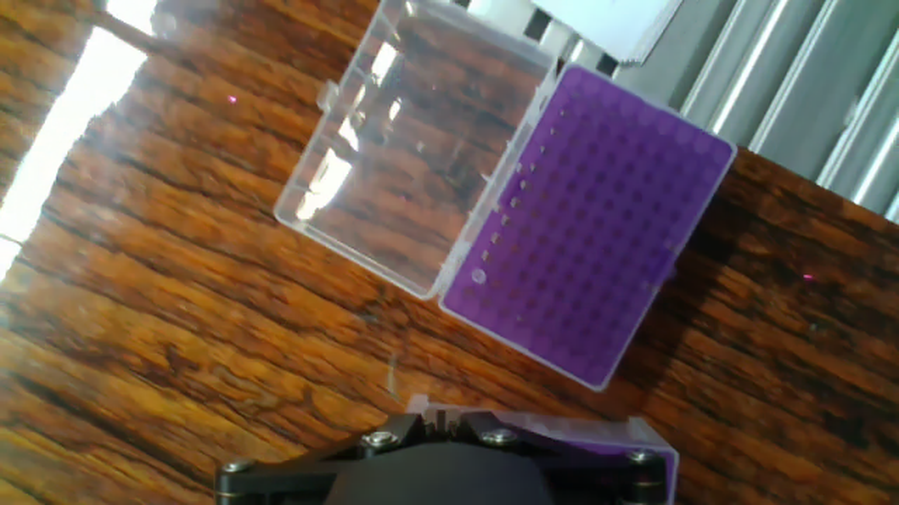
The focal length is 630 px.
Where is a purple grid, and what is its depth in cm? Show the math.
Location: (590, 240)
Edges: (523, 347), (652, 107)
Apparent span = √((652 − 523)² + (347 − 107)²) = 272 px
Actual span ≈ 11.7 cm
Depth = focal length × actual span / apparent span = 630 × 11.7 / 272 = 27.1 cm
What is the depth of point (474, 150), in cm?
31.7
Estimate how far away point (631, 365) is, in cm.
32.2
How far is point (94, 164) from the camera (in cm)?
32.0
